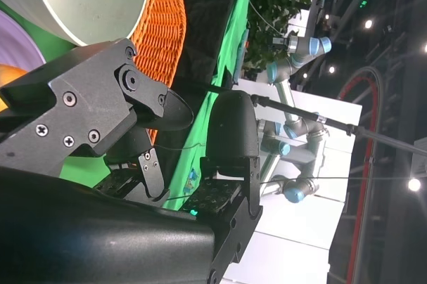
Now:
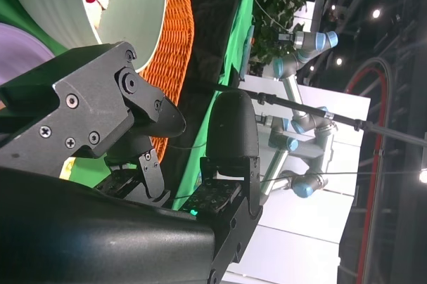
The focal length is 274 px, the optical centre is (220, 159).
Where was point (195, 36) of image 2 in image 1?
[188, 34]
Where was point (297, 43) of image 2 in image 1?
[291, 47]
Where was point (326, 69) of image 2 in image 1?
[318, 77]
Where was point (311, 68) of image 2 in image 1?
[305, 75]
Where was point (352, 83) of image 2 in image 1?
[344, 91]
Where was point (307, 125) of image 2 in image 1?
[299, 130]
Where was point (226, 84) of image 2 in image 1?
[219, 84]
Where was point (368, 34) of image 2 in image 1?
[360, 43]
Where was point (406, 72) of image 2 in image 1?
[397, 82]
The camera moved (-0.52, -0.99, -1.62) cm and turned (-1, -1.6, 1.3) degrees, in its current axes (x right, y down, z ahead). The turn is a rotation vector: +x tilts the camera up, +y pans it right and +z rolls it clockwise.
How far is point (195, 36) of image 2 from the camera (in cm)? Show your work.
In image 1: (188, 34)
Lens distortion: small
Corrected for the turn = (188, 34) rotated by (1, 1.6, -1.3) degrees = (193, 29)
Shift in y = 29 - 36 = -7 px, too small to triangulate
Depth ≈ 96.4 cm
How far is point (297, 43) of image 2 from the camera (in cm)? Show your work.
In image 1: (291, 47)
Lens distortion: small
Corrected for the turn = (291, 47) rotated by (1, 1.6, -1.3) degrees = (297, 39)
Shift in y = 39 - 43 = -4 px, too small to triangulate
Depth ≈ 121.6 cm
